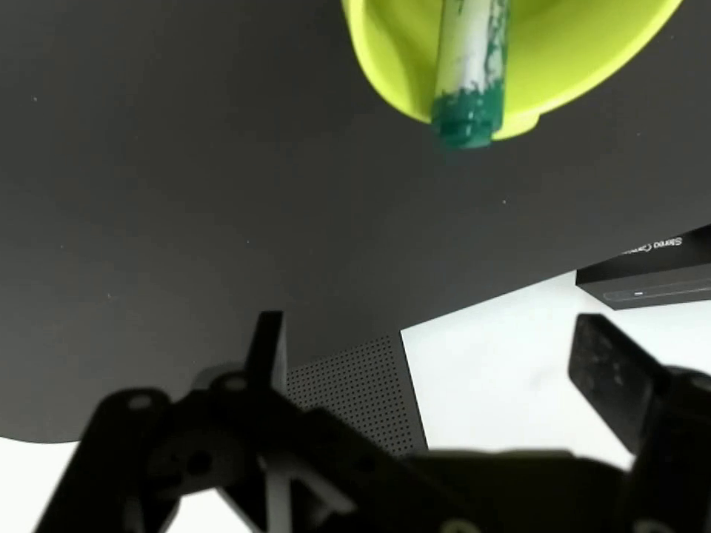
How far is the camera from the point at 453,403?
87.3 centimetres

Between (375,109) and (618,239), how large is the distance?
0.805 ft

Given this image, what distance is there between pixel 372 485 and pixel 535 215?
332 mm

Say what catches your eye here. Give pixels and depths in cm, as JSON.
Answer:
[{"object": "marker", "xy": [470, 81], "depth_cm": 16.4}, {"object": "perforated dark panel", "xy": [358, 391], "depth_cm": 91.9}, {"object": "cup", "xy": [565, 64], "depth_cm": 17.6}]

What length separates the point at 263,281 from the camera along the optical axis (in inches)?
15.52

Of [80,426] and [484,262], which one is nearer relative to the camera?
[484,262]

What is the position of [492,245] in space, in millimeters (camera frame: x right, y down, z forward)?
(100, -16, 404)

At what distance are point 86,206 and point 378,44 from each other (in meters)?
0.215

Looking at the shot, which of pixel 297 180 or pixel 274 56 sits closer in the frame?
pixel 274 56

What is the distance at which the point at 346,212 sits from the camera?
0.345 metres

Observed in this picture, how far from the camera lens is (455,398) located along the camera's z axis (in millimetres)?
873

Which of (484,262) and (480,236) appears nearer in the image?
(480,236)

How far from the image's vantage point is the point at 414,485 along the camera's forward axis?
0.256ft

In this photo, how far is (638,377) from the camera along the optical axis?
13.1cm

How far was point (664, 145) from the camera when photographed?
0.343 meters

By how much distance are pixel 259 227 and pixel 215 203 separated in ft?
0.116

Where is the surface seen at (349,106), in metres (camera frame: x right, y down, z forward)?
(-0.003, -0.081, 0.276)

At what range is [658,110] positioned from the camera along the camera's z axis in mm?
316
